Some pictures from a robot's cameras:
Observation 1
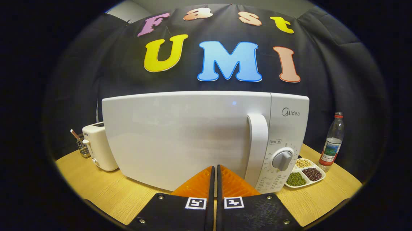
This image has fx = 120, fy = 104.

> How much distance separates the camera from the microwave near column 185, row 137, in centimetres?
About 15.8 centimeters.
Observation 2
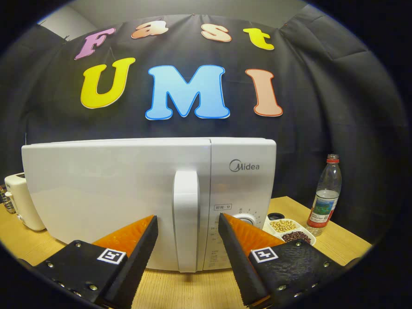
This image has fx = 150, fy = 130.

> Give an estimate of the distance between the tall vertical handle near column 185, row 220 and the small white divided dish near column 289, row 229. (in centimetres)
About 29.9 centimeters.
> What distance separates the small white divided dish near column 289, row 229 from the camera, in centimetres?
About 27.3 centimeters.
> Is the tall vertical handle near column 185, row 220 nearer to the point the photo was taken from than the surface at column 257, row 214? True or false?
True.
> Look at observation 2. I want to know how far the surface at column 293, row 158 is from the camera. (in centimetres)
About 63.4 centimeters.
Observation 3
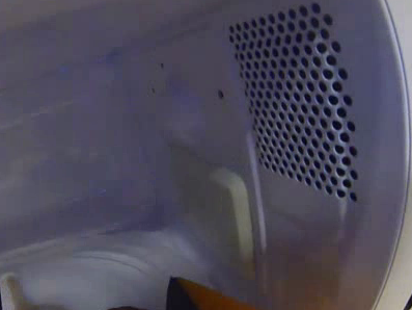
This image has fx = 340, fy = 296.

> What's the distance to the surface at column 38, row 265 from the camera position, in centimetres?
About 23.3 centimeters.
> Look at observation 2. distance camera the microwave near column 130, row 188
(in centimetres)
About 12.9 centimeters.
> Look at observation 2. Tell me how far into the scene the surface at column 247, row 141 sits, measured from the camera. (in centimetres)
About 14.0 centimeters.
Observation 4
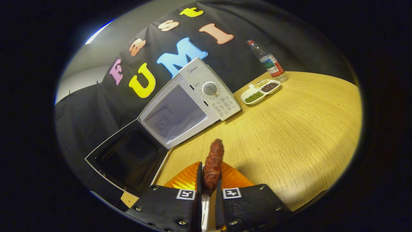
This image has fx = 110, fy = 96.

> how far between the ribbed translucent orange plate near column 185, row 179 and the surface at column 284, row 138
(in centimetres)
About 17.0 centimeters.
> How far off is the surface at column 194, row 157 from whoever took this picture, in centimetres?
About 29.1 centimeters.
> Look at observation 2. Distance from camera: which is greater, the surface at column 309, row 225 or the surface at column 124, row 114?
The surface at column 124, row 114.
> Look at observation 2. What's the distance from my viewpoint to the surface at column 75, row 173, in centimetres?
About 12.0 centimeters.
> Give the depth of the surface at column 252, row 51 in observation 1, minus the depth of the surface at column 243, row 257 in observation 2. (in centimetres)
48.0 centimeters.
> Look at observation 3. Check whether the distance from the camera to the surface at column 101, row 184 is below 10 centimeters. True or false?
False.
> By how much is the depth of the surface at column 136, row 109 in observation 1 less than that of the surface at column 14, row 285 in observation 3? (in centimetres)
4.5 centimeters.
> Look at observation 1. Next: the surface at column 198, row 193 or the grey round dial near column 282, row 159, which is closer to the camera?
The surface at column 198, row 193.
